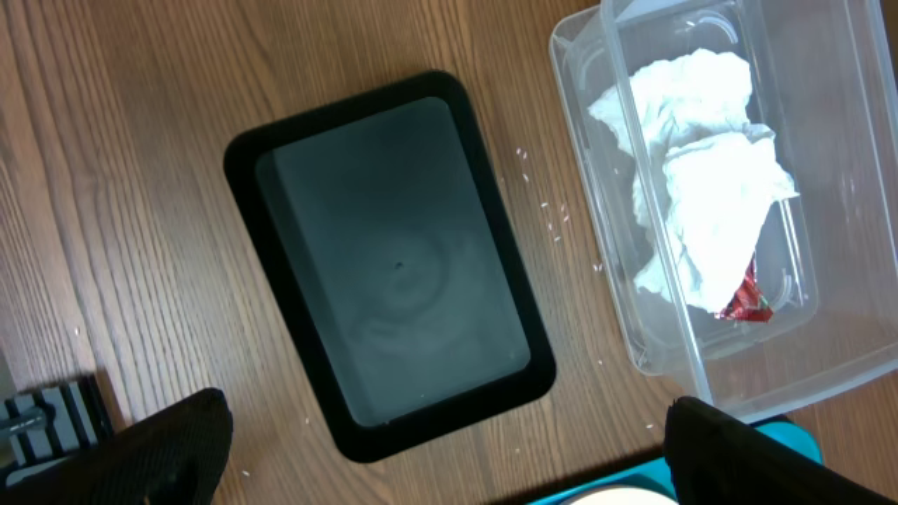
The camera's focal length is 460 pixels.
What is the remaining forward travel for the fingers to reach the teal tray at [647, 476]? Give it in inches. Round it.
9
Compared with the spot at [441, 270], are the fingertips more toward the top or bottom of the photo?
bottom
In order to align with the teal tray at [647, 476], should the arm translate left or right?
right
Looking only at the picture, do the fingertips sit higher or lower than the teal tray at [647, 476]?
higher
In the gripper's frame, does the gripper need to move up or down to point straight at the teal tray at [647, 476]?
down
